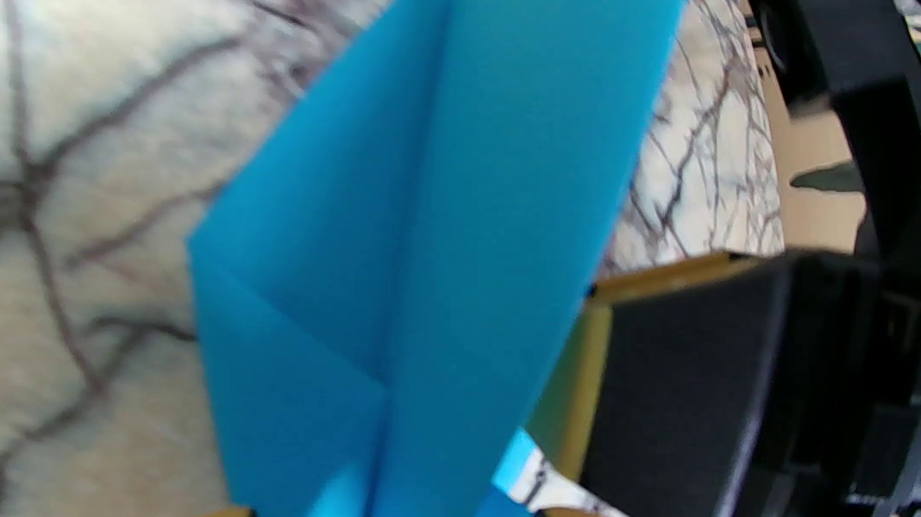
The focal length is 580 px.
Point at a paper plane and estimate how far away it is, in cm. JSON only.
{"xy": [415, 257], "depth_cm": 12.8}
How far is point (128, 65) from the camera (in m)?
0.092
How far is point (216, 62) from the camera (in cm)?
10.4
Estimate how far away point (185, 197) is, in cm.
10.0
